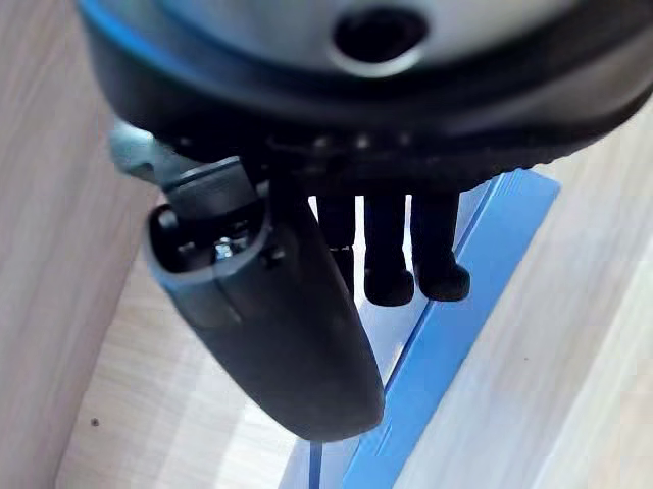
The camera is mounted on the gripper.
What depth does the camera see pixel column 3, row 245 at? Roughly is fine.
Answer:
28 centimetres
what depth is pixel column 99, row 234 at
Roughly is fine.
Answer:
38 centimetres
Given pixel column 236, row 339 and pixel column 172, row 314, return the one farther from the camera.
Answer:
pixel column 172, row 314
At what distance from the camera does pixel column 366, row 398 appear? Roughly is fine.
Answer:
8 centimetres
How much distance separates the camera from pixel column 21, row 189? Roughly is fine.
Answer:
28 centimetres
